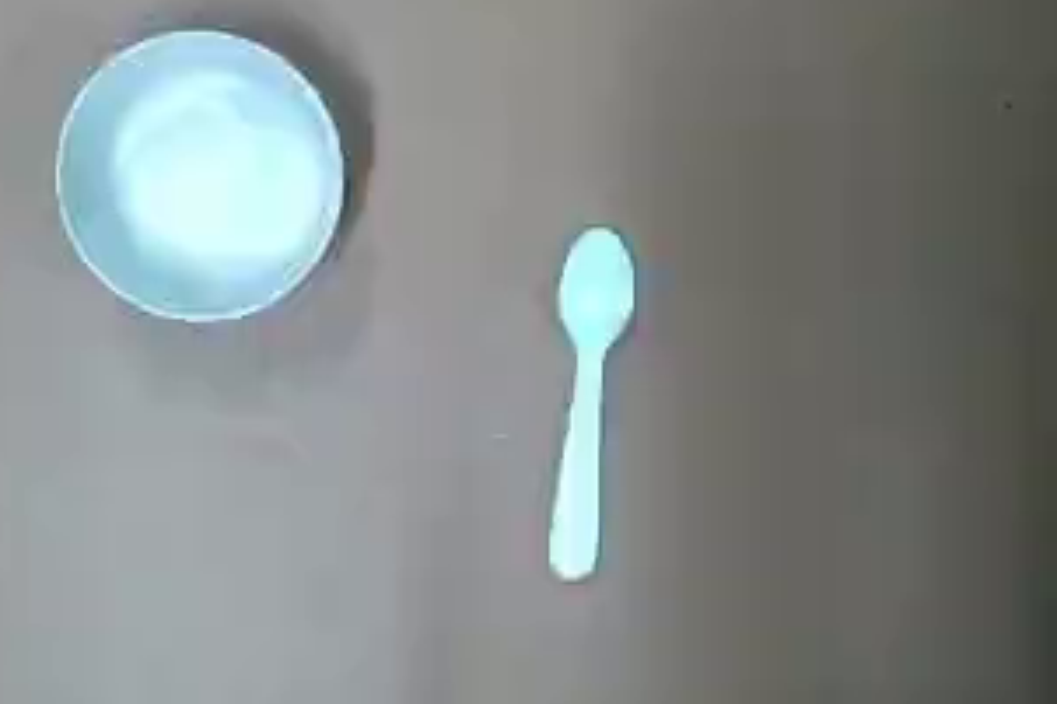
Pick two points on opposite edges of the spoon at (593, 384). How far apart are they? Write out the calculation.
Physical size ≈ 15.7 cm
Endpoints: (588, 573), (598, 230)
Size in pixels = √((598 − 588)² + (573 − 230)²) = 343 px
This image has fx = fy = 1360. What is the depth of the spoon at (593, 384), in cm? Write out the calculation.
Distance from the camera = focal length × physical size ÷ size in pixels = 1360 × 15.7 ÷ 343 = 62.3 cm
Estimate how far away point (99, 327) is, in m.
0.616
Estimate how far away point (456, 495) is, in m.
0.624
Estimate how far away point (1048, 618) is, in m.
0.629
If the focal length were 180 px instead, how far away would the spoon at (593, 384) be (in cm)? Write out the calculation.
Distance from the camera = focal length × physical size ÷ size in pixels = 180 × 15.7 ÷ 343 = 8.2 cm
